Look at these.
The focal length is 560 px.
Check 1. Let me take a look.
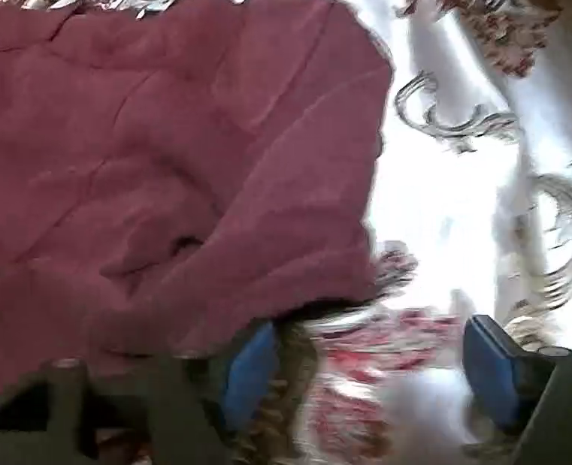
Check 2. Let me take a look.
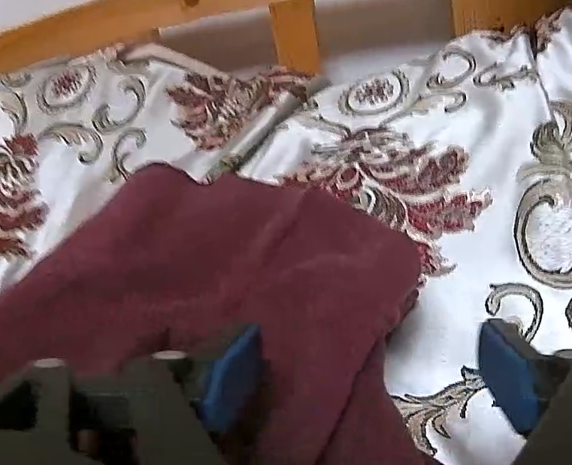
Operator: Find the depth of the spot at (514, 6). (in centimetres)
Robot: 50 centimetres
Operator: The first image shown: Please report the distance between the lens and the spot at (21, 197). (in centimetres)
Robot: 33 centimetres
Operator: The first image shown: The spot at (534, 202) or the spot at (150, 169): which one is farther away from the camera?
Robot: the spot at (150, 169)
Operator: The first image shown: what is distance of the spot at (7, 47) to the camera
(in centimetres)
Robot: 42 centimetres
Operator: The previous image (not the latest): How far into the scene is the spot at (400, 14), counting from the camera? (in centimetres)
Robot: 34 centimetres
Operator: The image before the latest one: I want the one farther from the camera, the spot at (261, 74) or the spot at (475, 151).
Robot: the spot at (261, 74)
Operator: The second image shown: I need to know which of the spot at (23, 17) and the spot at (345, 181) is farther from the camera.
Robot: the spot at (23, 17)
